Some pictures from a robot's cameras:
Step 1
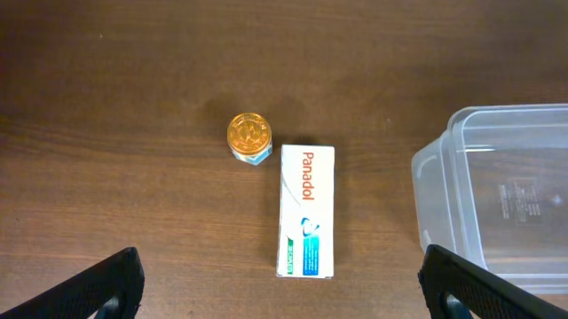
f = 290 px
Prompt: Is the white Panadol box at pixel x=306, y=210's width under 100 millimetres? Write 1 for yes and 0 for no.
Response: 1

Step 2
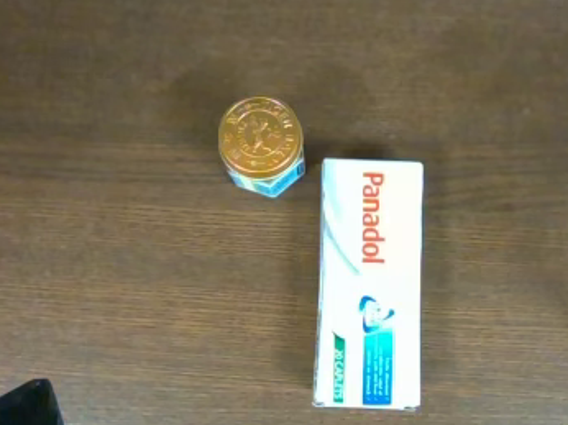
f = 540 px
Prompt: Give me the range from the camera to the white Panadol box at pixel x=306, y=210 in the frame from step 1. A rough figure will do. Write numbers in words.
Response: two hundred sixty-two millimetres

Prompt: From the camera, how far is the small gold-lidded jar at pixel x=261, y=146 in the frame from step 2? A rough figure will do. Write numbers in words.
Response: two hundred forty-nine millimetres

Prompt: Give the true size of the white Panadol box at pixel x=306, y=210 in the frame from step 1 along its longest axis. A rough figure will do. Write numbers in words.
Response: one hundred nineteen millimetres

